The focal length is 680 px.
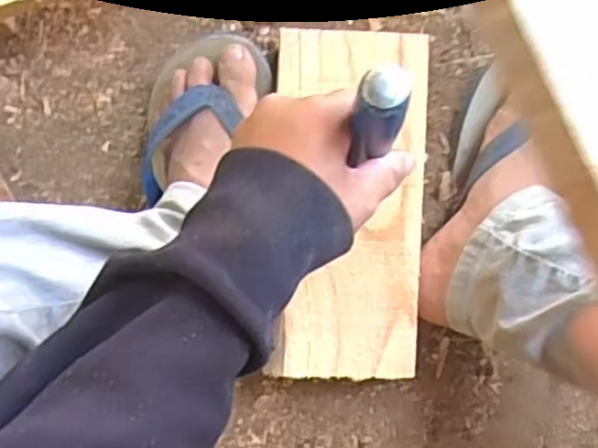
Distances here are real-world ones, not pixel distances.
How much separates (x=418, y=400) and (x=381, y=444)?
48mm

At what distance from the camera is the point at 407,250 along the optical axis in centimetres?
51.9

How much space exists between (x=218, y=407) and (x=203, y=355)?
23 millimetres

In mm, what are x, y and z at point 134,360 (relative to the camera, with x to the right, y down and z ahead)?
(-62, 51, 254)

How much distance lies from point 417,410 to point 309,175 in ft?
1.050

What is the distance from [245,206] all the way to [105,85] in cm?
32.9

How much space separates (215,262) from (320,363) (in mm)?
266

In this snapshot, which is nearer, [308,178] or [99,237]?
[308,178]

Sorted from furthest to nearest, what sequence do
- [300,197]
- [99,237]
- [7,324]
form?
[99,237]
[7,324]
[300,197]

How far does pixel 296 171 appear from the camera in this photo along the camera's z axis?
12.33 inches

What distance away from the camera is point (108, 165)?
572mm

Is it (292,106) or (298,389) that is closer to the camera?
(292,106)

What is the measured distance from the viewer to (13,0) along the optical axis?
1.517 feet

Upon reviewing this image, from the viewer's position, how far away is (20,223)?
39.7cm

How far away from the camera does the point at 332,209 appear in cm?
31.5

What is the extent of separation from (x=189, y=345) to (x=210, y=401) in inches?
0.97

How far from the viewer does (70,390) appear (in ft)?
0.810

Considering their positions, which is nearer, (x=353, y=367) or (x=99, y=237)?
(x=99, y=237)

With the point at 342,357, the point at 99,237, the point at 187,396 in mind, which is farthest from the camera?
the point at 342,357

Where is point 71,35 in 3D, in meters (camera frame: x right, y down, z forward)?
(-0.191, -0.159, 0.571)

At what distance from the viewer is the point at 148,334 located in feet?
0.854

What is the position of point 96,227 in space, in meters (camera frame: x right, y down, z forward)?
(-0.125, 0.002, 0.421)

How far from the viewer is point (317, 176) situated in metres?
0.316
